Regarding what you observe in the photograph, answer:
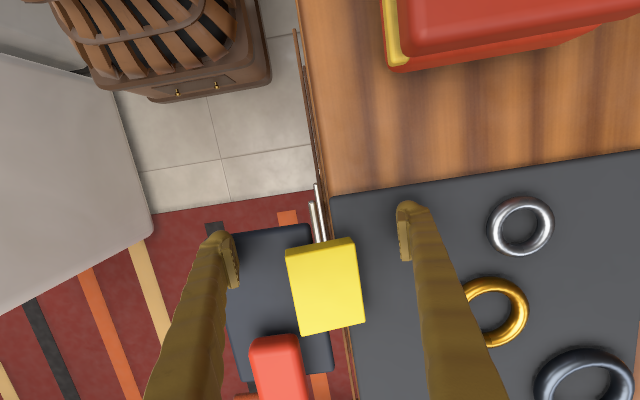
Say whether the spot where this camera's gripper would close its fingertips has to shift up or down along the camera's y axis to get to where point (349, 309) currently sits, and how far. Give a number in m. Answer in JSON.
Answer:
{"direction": "down", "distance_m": 0.064}

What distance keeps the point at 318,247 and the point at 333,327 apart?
7.5 cm

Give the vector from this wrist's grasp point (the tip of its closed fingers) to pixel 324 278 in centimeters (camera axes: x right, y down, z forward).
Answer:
(0.7, 3.4, -1.2)

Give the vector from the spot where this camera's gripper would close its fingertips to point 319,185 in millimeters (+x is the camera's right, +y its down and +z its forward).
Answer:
(2, -57, 205)

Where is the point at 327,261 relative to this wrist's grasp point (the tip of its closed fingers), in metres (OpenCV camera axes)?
(0.009, 0.019, -0.015)

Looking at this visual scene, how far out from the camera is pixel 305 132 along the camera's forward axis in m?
1.144

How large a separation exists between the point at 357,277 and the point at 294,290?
55 mm

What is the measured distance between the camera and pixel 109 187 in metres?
1.002

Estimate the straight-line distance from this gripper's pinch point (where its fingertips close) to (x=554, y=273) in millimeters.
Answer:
223

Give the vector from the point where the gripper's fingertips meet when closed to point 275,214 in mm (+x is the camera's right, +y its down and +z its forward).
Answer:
(-205, 35, 978)

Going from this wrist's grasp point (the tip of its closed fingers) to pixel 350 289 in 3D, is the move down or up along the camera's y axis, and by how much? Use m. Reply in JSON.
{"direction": "down", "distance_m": 0.045}

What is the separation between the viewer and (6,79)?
2.366ft

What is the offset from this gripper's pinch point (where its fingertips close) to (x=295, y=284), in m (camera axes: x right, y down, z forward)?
(-0.017, 0.038, -0.014)

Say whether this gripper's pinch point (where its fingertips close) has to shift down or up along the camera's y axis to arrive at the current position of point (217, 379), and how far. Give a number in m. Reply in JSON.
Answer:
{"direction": "down", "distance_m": 0.038}

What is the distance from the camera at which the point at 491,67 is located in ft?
0.688

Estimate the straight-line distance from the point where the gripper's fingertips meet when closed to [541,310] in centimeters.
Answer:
22.8

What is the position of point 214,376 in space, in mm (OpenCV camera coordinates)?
(-38, 64, 94)

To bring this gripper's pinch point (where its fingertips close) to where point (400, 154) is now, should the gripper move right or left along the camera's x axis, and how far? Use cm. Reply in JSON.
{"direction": "right", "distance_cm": 7.3}

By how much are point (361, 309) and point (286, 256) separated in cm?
8.4

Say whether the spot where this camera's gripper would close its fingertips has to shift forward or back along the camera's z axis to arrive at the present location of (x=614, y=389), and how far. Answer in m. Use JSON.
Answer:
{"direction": "forward", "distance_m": 0.024}
